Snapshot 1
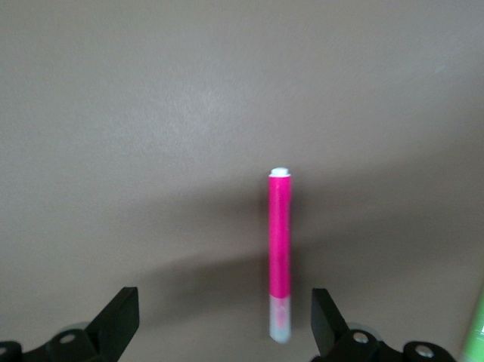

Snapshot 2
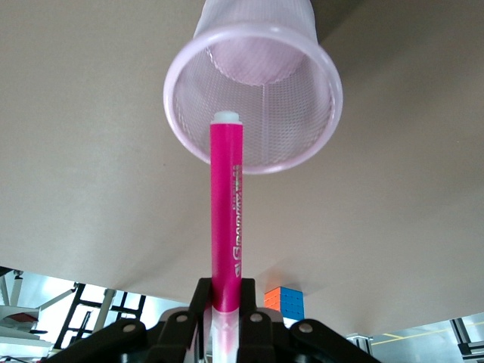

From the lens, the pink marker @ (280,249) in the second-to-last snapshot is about 213 mm away.
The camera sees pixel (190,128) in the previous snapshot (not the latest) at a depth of 208 mm.
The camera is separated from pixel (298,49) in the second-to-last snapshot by 206 mm.
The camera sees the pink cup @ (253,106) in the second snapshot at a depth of 213 mm.
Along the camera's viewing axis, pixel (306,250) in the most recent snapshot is 468 mm out.
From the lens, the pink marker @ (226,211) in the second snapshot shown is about 130 mm away.
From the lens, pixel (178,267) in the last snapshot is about 540 mm away.
